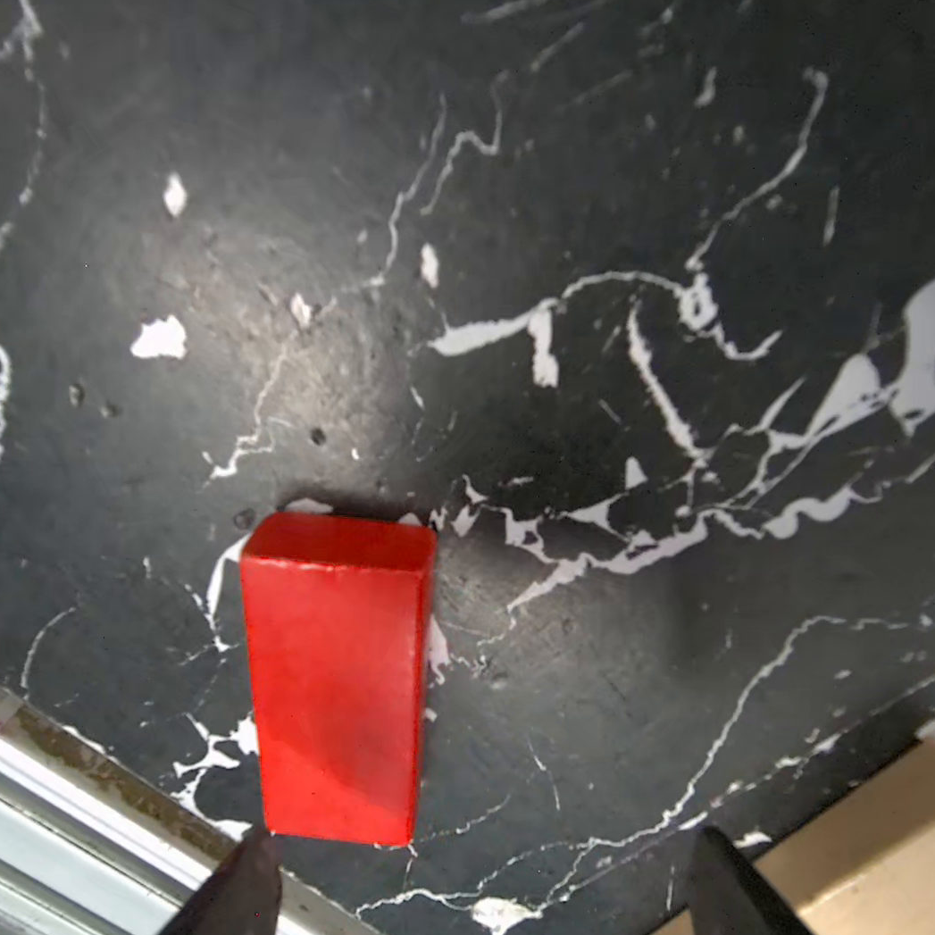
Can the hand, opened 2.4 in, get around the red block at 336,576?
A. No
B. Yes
B
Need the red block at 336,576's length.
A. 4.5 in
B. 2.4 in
B
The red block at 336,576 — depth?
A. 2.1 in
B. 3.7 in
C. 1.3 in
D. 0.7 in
B
